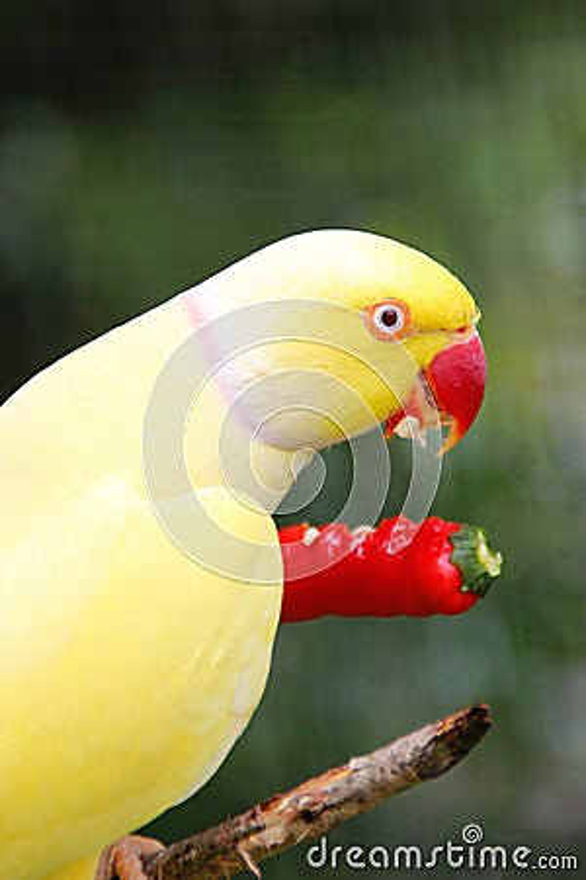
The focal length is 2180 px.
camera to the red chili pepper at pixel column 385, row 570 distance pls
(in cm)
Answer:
41.4
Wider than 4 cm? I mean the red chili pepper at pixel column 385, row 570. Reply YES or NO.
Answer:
NO
